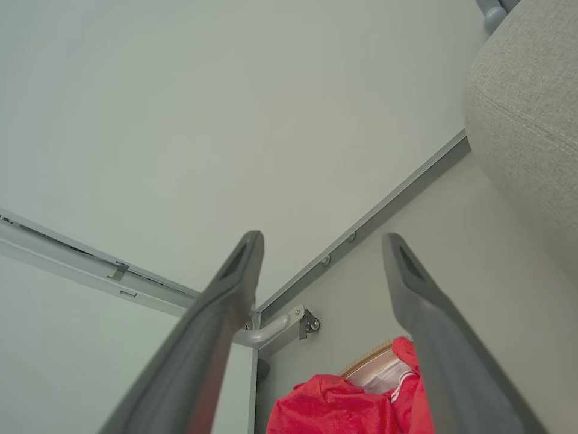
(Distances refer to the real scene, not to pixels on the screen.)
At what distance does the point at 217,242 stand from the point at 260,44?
476mm

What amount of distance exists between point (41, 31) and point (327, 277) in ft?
2.64

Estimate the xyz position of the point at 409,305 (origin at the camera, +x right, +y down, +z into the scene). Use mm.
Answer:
(33, 24, 79)

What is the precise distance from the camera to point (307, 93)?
1.851 feet

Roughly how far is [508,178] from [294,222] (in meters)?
0.52

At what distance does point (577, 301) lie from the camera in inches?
14.80

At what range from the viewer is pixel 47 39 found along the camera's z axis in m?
0.49

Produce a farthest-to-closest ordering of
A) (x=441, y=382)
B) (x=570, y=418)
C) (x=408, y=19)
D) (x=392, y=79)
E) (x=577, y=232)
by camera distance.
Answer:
(x=392, y=79) → (x=408, y=19) → (x=570, y=418) → (x=577, y=232) → (x=441, y=382)

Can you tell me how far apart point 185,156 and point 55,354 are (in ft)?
1.47

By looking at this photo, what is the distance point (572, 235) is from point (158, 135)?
0.65 metres

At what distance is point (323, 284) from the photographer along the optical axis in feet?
2.86

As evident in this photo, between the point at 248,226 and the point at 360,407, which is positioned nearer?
the point at 360,407

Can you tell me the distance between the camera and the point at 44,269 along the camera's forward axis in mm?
656

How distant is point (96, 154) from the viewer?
61.9 cm

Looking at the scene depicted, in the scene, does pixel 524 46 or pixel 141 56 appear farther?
pixel 141 56

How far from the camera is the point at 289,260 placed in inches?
32.75

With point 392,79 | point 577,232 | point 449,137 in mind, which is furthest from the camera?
point 449,137

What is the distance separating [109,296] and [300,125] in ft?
1.90

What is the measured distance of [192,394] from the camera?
0.06m

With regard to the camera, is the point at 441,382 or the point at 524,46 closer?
the point at 441,382

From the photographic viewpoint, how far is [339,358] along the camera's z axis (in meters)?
0.69

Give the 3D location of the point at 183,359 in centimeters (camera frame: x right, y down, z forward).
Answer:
(-2.3, 3.1, 6.6)

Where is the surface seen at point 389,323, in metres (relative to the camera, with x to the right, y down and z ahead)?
(0.216, 0.229, 0.620)
